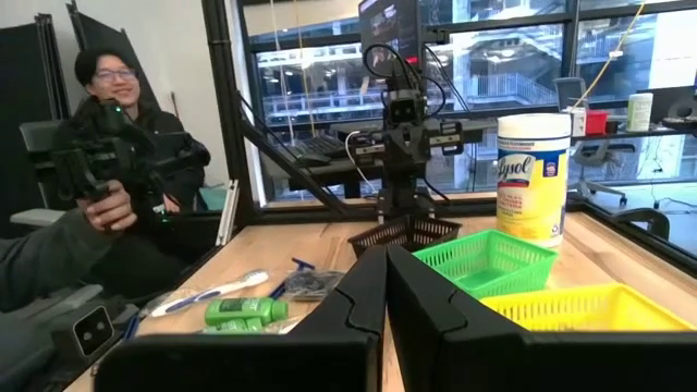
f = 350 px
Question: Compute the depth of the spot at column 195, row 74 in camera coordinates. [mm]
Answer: 3156 mm.

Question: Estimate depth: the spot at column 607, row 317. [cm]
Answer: 36.6 cm.

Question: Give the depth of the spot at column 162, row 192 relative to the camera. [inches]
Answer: 34.7 in.

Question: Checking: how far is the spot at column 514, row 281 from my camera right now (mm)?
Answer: 409 mm.

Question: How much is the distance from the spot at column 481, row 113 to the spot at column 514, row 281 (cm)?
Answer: 345.1 cm.

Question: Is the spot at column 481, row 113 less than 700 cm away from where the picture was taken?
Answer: Yes.

